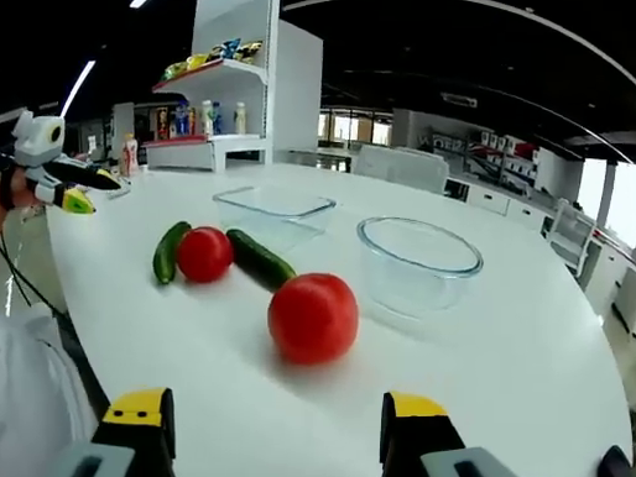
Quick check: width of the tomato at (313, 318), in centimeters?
about 6.8 centimeters
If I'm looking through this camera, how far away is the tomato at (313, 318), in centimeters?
about 17.9 centimeters
